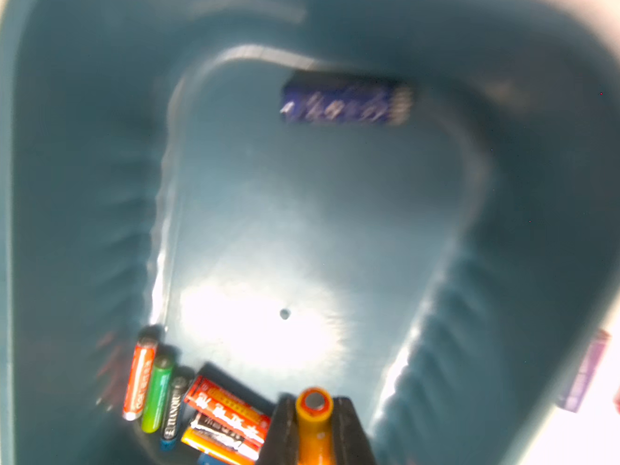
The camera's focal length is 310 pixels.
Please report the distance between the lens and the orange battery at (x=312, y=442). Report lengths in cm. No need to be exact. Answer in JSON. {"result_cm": 8}
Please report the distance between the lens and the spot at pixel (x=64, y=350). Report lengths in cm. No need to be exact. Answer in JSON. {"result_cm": 12}
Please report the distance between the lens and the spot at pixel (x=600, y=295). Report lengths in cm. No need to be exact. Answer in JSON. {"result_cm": 8}
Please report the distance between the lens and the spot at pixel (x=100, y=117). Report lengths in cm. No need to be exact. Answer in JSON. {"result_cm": 11}
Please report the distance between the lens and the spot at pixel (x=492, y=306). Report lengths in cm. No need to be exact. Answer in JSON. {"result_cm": 11}
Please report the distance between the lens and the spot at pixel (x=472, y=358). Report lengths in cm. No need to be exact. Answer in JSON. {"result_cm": 12}
